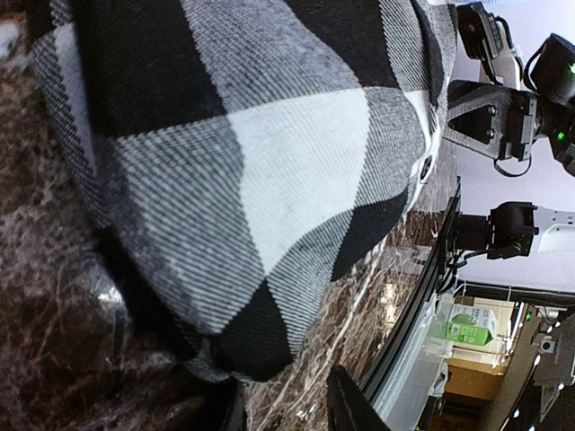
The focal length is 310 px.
What's the camera's distance to the spot at pixel column 133, row 338? A rough figure will do.
65 mm
Which is closest to the camera between the spot at pixel column 289, row 129 and the spot at pixel column 401, row 183?
The spot at pixel column 289, row 129
Which one is deeper in the image, the spot at pixel column 37, row 188 or the spot at pixel column 292, row 262?
The spot at pixel column 292, row 262
Work out how far the spot at pixel column 289, row 129 is from the spot at pixel column 292, row 262. A rough figure will do.
32 mm
